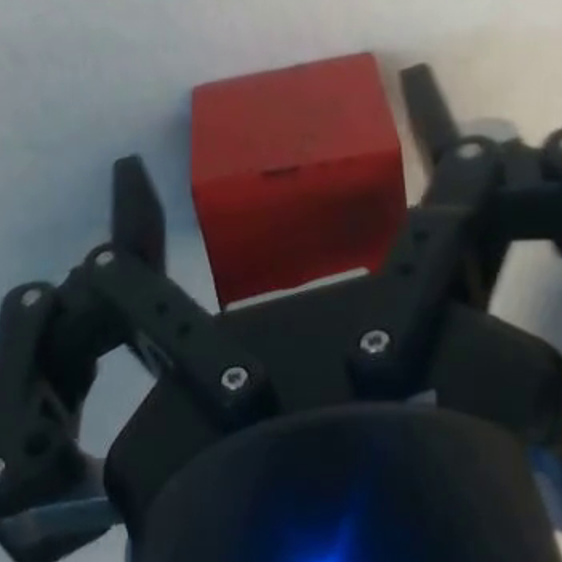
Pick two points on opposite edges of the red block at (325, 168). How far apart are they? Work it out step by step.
Real size ≈ 4.8 cm
Edge pixels: (193, 199), (399, 151)
Size in the image = √((399 - 193)² + (199 - 151)²) = 212 px
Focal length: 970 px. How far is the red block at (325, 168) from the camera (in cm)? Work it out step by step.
Depth = focal length × real size / size in the image = 970 × 4.8 / 212 = 22.0 cm
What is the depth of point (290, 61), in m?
0.262
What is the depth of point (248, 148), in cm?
23.5
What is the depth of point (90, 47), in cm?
26.1
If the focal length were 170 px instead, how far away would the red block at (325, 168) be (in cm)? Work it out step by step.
Depth = focal length × real size / size in the image = 170 × 4.8 / 212 = 3.8 cm
